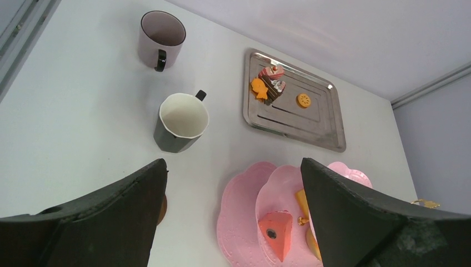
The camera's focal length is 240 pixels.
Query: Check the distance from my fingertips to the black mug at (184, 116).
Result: Estimated at 0.325m.
